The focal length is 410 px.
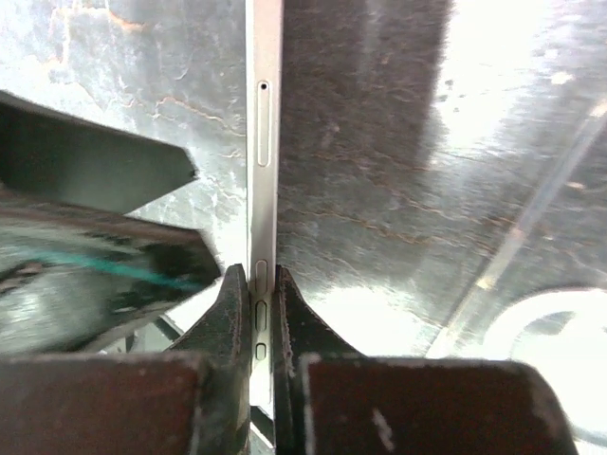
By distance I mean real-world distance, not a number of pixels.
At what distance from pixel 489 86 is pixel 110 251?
0.329 feet

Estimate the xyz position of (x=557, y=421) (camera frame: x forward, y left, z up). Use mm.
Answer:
(33, -19, -15)

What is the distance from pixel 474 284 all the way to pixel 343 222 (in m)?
0.05

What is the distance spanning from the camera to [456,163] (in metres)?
0.12

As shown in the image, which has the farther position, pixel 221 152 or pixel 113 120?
pixel 113 120

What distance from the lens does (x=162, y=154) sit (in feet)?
0.51

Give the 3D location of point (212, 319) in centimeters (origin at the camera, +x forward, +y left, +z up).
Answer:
(9.3, 2.1, -2.1)

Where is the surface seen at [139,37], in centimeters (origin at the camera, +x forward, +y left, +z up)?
(19.0, 7.9, 9.2)

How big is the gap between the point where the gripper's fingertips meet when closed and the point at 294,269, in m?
0.04

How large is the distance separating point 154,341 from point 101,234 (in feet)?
0.86

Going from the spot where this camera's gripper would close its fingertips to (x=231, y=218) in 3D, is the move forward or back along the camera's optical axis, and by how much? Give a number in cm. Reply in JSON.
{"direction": "forward", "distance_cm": 4.8}

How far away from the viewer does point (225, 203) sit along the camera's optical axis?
19.5 centimetres

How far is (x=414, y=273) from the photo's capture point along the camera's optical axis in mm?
144

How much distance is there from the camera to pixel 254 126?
0.09m

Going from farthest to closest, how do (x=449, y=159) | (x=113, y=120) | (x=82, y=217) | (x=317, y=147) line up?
(x=113, y=120) > (x=317, y=147) > (x=449, y=159) > (x=82, y=217)

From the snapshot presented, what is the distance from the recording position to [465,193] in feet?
0.41

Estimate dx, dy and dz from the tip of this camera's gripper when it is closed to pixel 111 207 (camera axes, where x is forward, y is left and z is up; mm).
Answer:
(7, 61, 26)

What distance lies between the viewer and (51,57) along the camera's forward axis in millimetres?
254

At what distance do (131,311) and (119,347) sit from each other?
282 mm

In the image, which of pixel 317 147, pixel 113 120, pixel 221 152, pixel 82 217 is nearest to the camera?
pixel 82 217

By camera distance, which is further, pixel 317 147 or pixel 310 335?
pixel 317 147

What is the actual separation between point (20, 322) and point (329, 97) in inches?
4.34

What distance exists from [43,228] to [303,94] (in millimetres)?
99

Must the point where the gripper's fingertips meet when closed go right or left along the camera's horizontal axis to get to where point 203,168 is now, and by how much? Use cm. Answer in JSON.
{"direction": "left", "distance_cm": 3.4}

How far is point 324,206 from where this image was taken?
0.16m

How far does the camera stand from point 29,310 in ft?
0.25

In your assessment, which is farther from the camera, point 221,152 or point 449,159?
point 221,152
